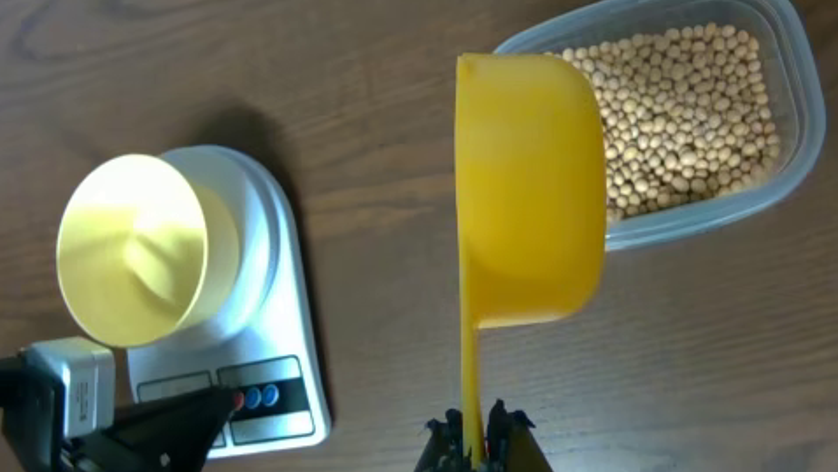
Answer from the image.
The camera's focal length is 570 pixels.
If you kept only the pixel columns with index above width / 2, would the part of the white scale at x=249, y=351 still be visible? no
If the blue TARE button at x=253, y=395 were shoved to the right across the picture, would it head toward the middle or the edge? the middle
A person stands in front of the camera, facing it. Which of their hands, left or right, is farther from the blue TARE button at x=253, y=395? left
